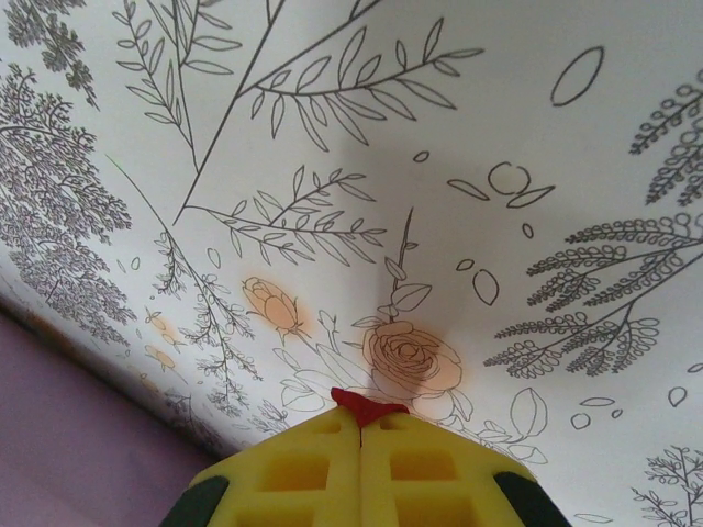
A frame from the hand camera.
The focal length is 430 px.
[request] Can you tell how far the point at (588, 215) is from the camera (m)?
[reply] 0.064 m
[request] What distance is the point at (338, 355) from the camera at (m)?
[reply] 0.120 m
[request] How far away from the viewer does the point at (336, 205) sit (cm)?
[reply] 8.4 cm
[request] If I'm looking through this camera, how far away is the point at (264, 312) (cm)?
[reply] 12.2 cm
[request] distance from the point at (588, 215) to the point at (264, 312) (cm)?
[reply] 8.7 cm
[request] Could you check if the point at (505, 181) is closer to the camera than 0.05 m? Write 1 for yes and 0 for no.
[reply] 0
